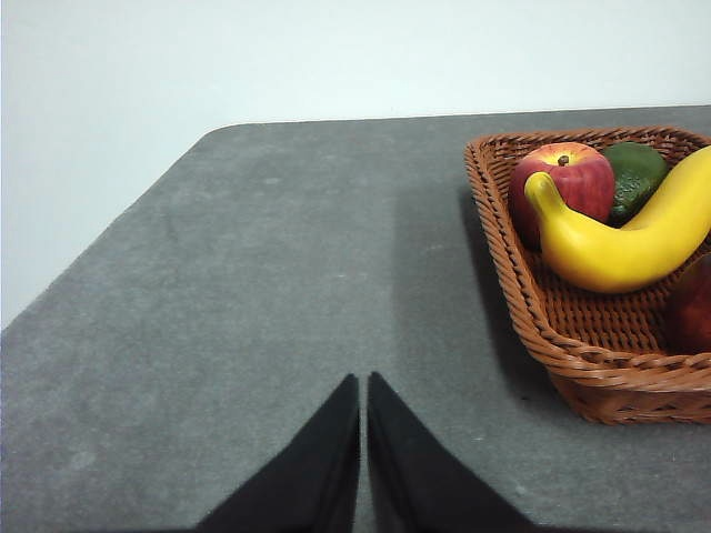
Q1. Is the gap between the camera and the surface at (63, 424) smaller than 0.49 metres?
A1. yes

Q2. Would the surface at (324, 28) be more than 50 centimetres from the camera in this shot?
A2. yes

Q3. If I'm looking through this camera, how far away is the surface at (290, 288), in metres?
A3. In this image, the depth of the surface at (290, 288) is roughly 0.363 metres.

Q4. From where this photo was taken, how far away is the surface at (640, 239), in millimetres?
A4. Seen from the camera, the surface at (640, 239) lies at a depth of 295 millimetres.

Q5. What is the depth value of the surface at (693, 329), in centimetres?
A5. The surface at (693, 329) lies at roughly 25.9 centimetres from the camera.

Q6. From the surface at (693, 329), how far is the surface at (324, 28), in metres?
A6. The distance separating the surface at (693, 329) and the surface at (324, 28) is roughly 0.573 metres.

